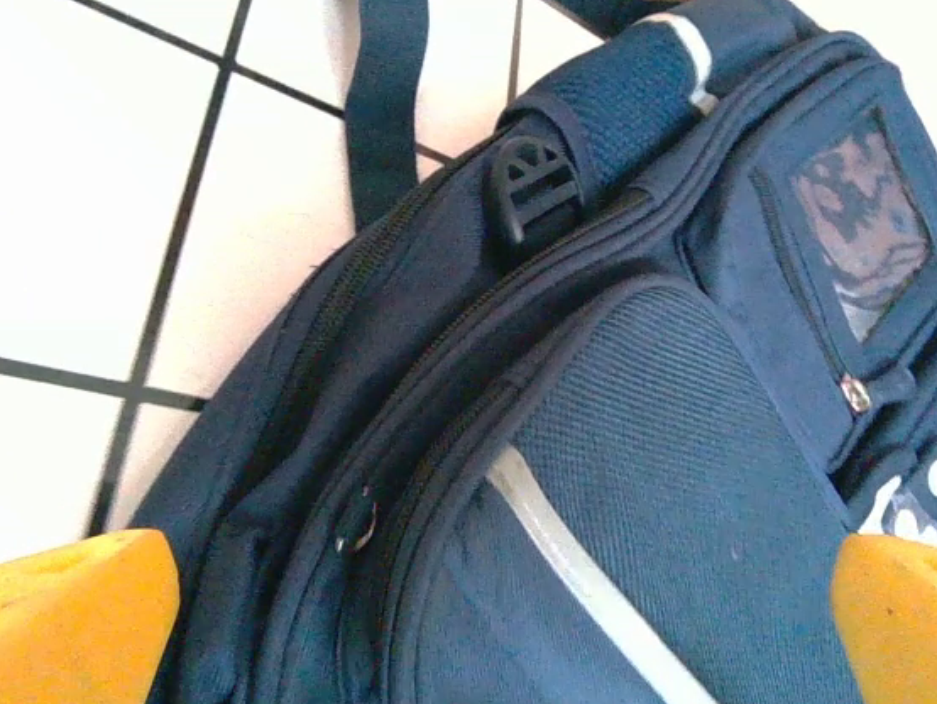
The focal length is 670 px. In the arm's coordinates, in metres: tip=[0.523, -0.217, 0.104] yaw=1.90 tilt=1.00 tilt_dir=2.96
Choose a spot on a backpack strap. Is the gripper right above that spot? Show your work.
Backpack strap: at (388, 66)
Going straight down, the gripper lands at: (351, 569)
Offset right in the image ≈ 0.018 m
Offset up in the image ≈ 0.158 m
Image right, in the arm's axes = (cos(yaw), sin(yaw)) = (cos(1.90), sin(1.90)) = (-0.323, 0.946)
Image up, in the arm's axes = (-sin(yaw), cos(yaw)) = (-0.946, -0.323)
Move = offset right × image right + offset up × image up = 0.018 × (-0.323, 0.946) + 0.158 × (-0.946, -0.323) = (-0.155, -0.034) m
New position = tip + move = (0.523, -0.217) + (-0.155, -0.034) = (0.368, -0.251) m
Length of the move = √((-0.155)² + (-0.034)²) = 0.159 m
Lined up (within 0.02 m)? 0.159 ≥ 0.02, so no
